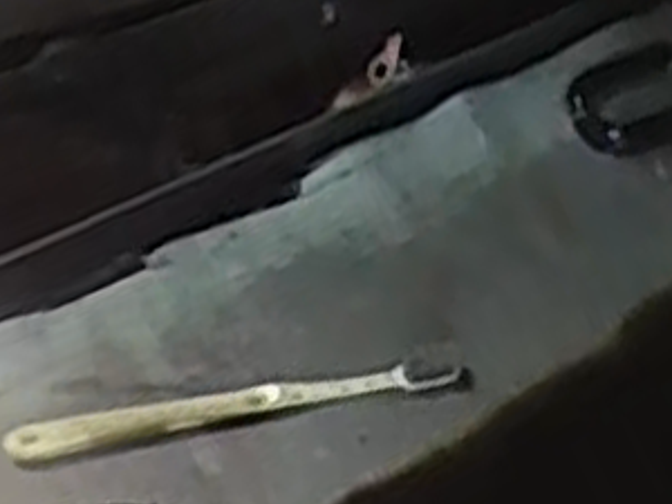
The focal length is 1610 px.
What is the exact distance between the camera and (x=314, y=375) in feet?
2.154

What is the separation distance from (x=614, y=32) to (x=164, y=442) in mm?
294

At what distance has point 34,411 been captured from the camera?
2.126 feet

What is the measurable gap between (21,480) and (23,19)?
0.188m

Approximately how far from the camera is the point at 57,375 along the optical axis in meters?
0.653

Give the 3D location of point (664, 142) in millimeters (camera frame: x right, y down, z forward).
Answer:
(148, -49, 735)

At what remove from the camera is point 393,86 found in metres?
0.730

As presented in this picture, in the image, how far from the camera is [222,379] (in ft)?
2.114

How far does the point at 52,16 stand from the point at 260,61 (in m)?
0.103

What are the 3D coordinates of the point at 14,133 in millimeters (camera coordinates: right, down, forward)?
(-134, -49, 670)

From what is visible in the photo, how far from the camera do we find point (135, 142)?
0.715 m

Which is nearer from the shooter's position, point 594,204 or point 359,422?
point 359,422

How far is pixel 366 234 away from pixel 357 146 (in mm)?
41

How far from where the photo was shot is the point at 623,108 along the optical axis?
74.1 centimetres

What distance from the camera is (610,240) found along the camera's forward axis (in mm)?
702

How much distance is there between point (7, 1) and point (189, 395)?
17.7 centimetres

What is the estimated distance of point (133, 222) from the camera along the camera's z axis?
26.34 inches

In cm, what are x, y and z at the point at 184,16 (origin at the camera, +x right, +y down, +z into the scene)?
(-6.4, -10.0, 68.7)

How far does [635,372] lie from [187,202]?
23.7cm
